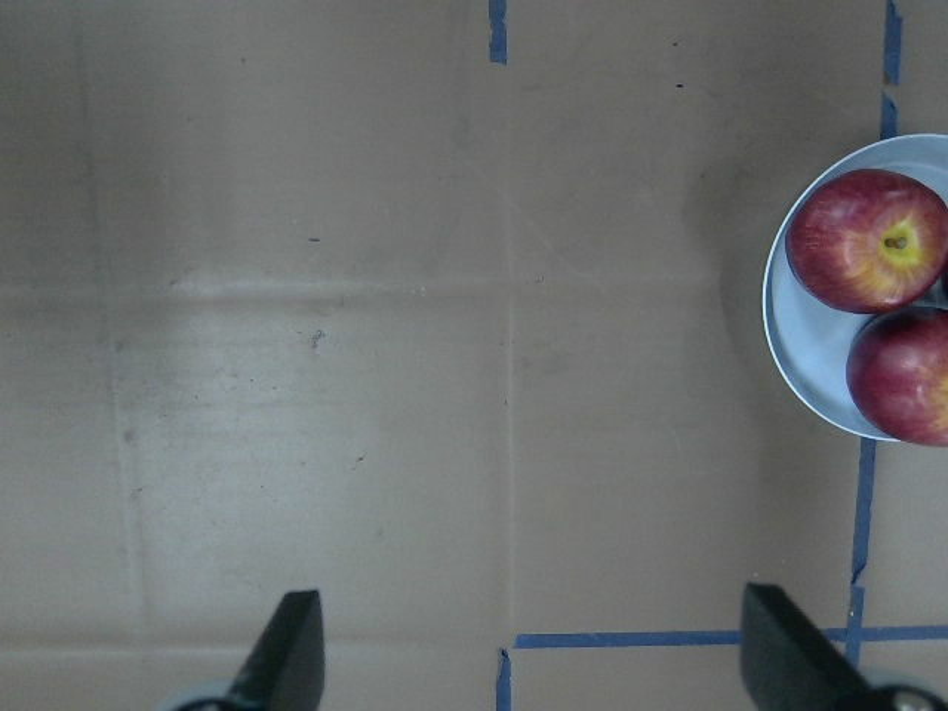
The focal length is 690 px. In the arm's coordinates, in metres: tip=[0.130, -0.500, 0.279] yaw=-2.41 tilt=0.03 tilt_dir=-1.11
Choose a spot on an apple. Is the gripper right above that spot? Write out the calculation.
Apple: at (867, 237)
Going straight down, the gripper lands at: (496, 413)
Offset right in the picture ≈ 0.192 m
Offset up in the picture ≈ 0.100 m
Picture right, in the arm's axes = (cos(yaw), sin(yaw)) = (cos(-2.41), sin(-2.41)) = (-0.744, -0.668)
Picture up, in the arm's axes = (-sin(yaw), cos(yaw)) = (0.668, -0.744)
Move = offset right · picture right + offset up · picture up = 0.192 · (-0.744, -0.668) + 0.100 · (0.668, -0.744) = (-0.076, -0.203) m
Target = tip + move = (0.130, -0.500) + (-0.076, -0.203) = (0.054, -0.703) m
Length of the move = √((-0.076)² + (-0.203)²) = 0.217 m
Lined up (within 0.02 m)? 0.217 ≥ 0.02, so no
